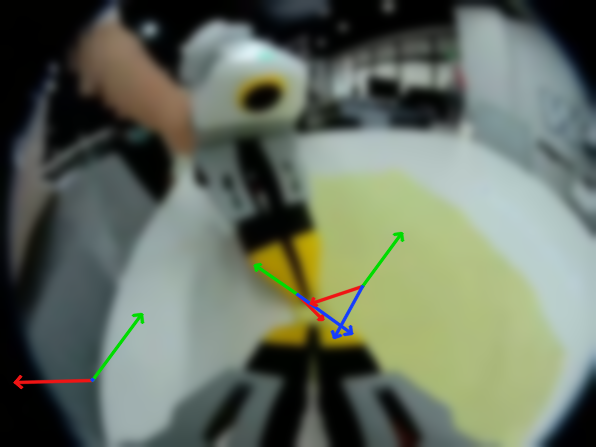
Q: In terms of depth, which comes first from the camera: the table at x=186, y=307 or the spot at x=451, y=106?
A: the table at x=186, y=307
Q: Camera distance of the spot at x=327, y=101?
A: 394.7 cm
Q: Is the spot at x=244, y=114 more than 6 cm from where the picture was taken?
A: yes
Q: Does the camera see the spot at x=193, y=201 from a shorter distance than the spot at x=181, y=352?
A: no
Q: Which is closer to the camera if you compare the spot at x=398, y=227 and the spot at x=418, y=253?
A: the spot at x=418, y=253
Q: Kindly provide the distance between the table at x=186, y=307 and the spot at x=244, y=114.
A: 15.3 cm
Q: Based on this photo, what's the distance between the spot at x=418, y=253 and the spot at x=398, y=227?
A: 3.8 cm
